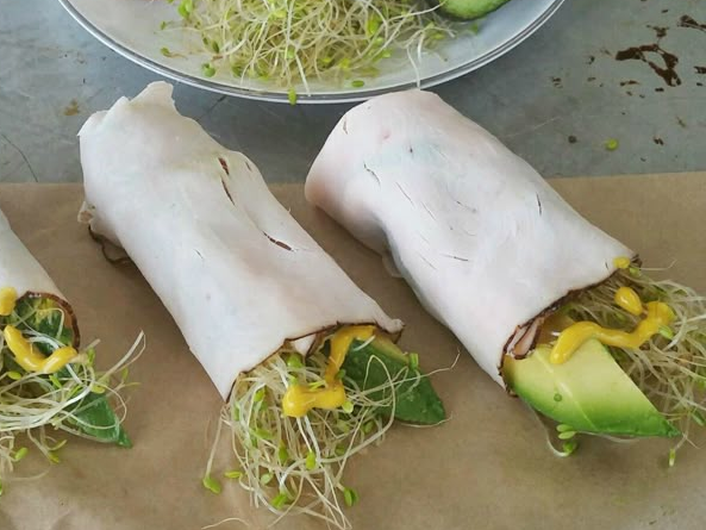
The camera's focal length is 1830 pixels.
A grasp on the turkey wrap at pixel <460, 219> requires a jaw opening of about 4.4 centimetres.
